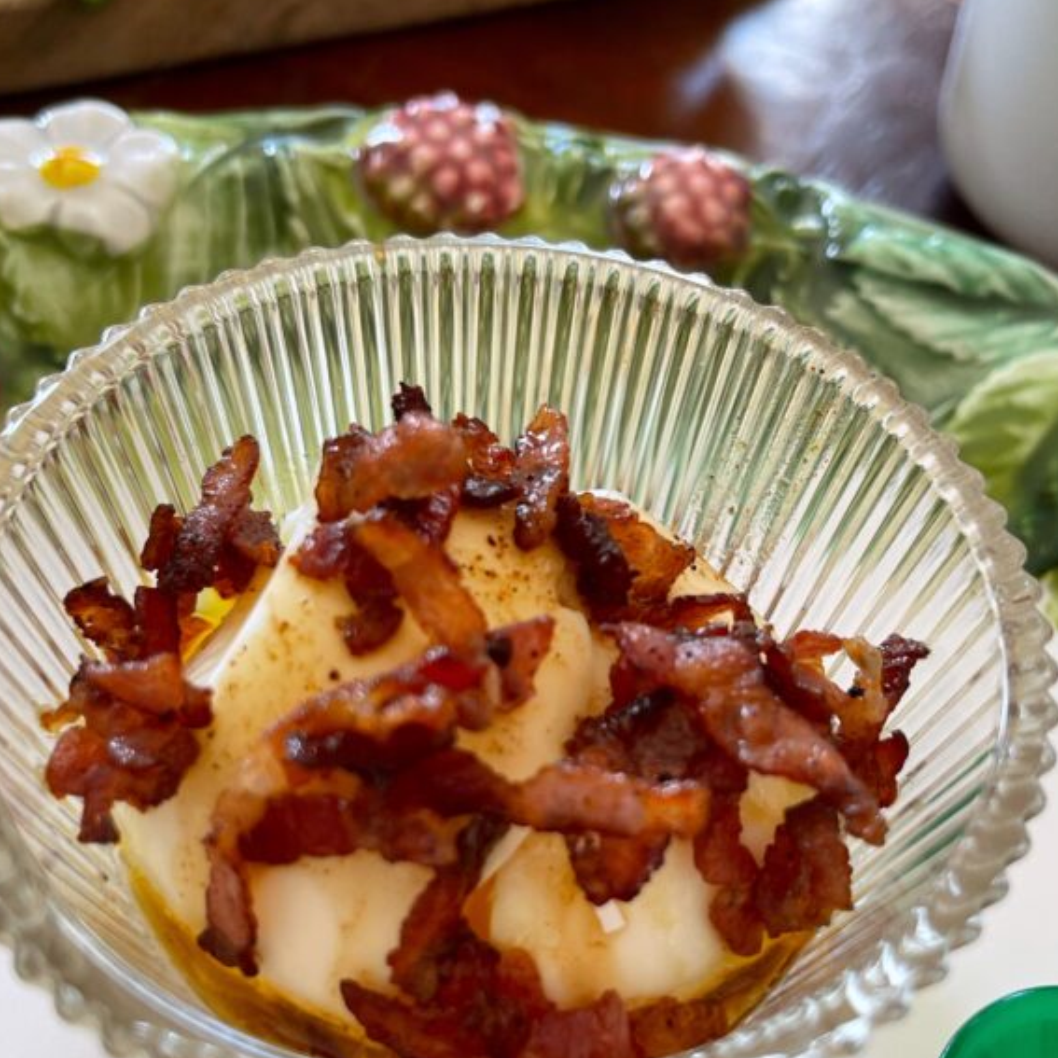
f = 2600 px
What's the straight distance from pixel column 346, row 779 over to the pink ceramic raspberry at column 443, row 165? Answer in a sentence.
The real-world distance between pixel column 346, row 779 and the pink ceramic raspberry at column 443, row 165 is approximately 114 mm.
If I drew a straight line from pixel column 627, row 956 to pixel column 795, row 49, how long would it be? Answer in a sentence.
The actual distance between pixel column 627, row 956 and pixel column 795, row 49 is close to 217 mm.
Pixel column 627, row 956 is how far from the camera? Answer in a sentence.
The z-distance from the camera to pixel column 627, row 956 is 220 mm.
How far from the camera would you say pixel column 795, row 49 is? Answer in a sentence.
Pixel column 795, row 49 has a depth from the camera of 398 mm.
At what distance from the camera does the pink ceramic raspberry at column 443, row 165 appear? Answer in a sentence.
In this image, the depth of the pink ceramic raspberry at column 443, row 165 is roughly 304 mm.
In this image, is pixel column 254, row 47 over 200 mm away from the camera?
yes
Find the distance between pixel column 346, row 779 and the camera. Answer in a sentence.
The camera sees pixel column 346, row 779 at a depth of 213 mm.
